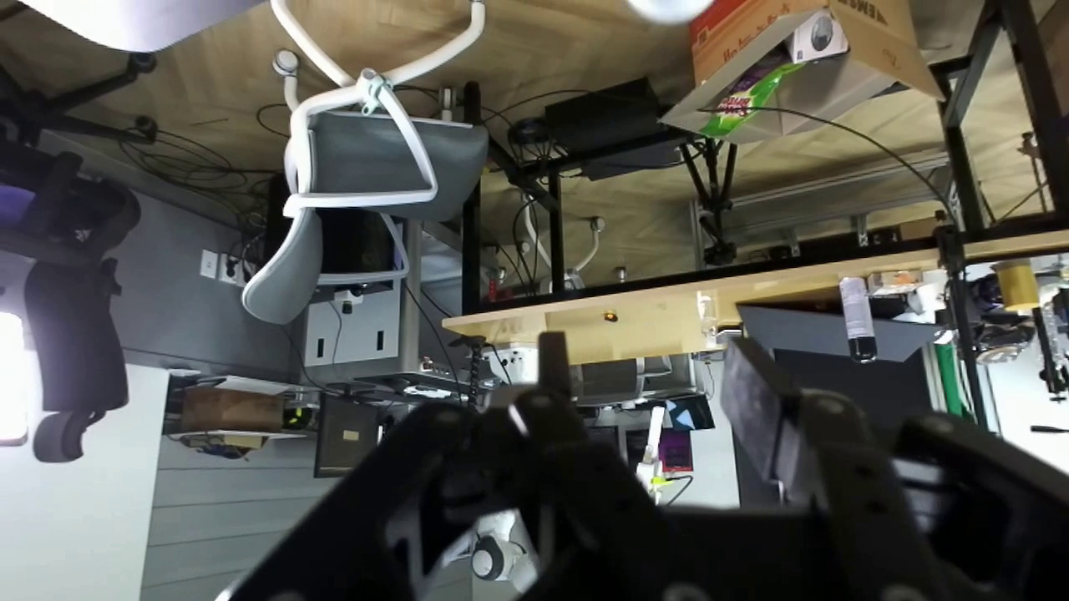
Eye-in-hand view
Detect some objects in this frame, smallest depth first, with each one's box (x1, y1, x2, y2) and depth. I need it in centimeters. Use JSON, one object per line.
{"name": "yellow tape roll", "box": [993, 260, 1040, 311], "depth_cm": 126.4}
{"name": "clear plastic bottle", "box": [839, 277, 878, 363], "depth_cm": 133.0}
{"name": "cardboard box", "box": [787, 9, 849, 63], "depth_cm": 135.7}
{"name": "white and gray chair", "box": [242, 0, 489, 324], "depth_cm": 142.4}
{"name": "cardboard box", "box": [662, 0, 944, 144], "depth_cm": 149.8}
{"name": "green snack bag", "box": [702, 58, 803, 138], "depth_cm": 151.2}
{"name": "cardboard box", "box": [181, 387, 284, 432], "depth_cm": 260.9}

